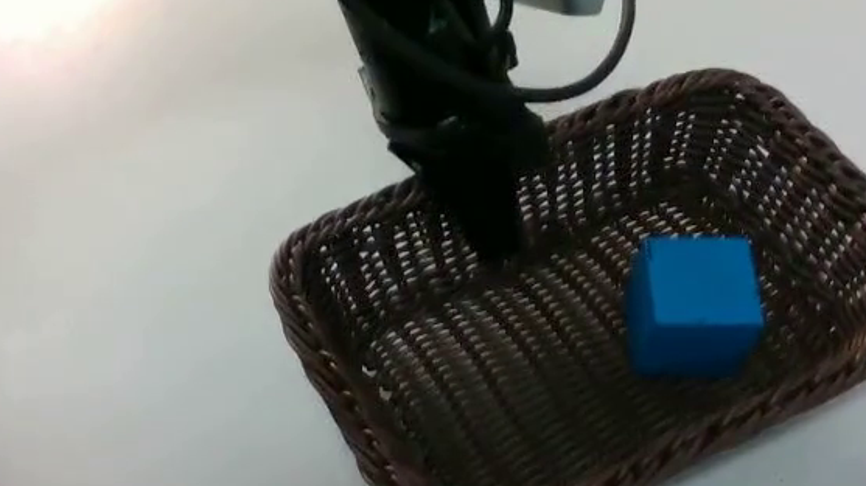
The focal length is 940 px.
The large blue block: how wide (millimeters)?
Answer: I'd estimate 71 mm.
